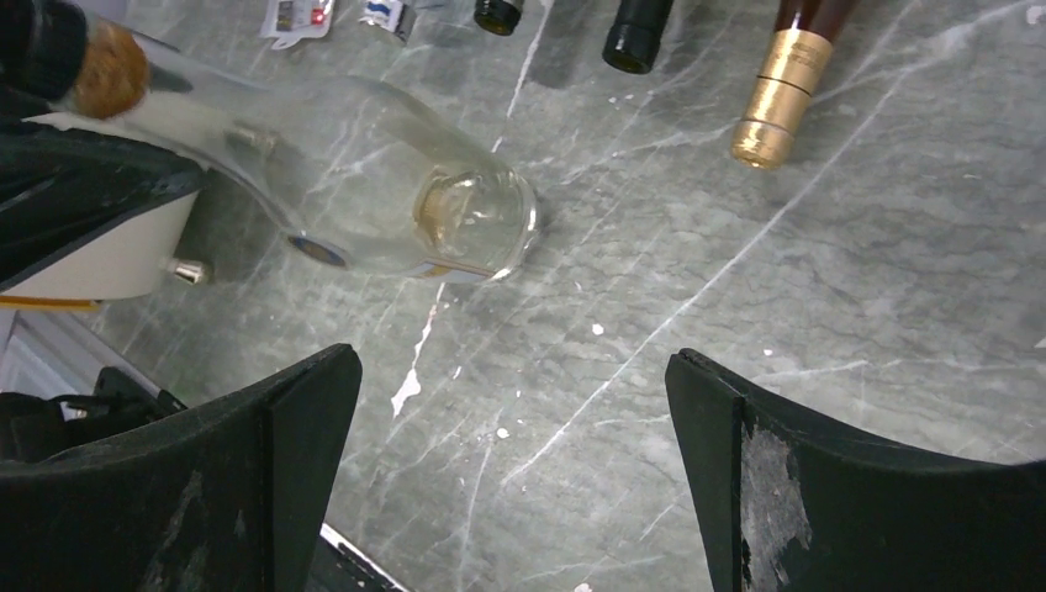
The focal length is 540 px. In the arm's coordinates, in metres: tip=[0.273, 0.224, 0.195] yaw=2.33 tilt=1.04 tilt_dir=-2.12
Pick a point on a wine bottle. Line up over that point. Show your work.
Wine bottle: at (771, 132)
Going straight down, the gripper lands at: (653, 356)
Gap right in the image ≈ 0.071 m
Gap up in the image ≈ 0.109 m
Image right, in the arm's axes = (cos(yaw), sin(yaw)) = (cos(2.33), sin(2.33)) = (-0.688, 0.725)
Image up, in the arm's axes = (-sin(yaw), cos(yaw)) = (-0.725, -0.688)
Move = gap right × image right + gap up × image up = 0.071 × (-0.688, 0.725) + 0.109 × (-0.725, -0.688) = (-0.128, -0.024) m
New position = tip + move = (0.273, 0.224) + (-0.128, -0.024) = (0.145, 0.200) m
Distance to move = √((-0.128)² + (-0.024)²) = 0.130 m
Lined up before the move (within 0.02 m)? 0.130 ≥ 0.02, so no
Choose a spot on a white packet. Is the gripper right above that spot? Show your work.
White packet: at (289, 25)
Going straight down, the gripper lands at: (653, 356)
Gap right in the image ≈ -0.303 m
Gap up in the image ≈ 0.283 m
Image right, in the arm's axes = (cos(yaw), sin(yaw)) = (cos(2.33), sin(2.33)) = (-0.688, 0.725)
Image up, in the arm's axes = (-sin(yaw), cos(yaw)) = (-0.725, -0.688)
Move = gap right × image right + gap up × image up = -0.303 × (-0.688, 0.725) + 0.283 × (-0.725, -0.688) = (0.003, -0.414) m
New position = tip + move = (0.273, 0.224) + (0.003, -0.414) = (0.276, -0.190) m
Distance to move = √(0.003² + (-0.414)²) = 0.414 m
Lined up (within 0.02 m)? 0.414 ≥ 0.02, so no
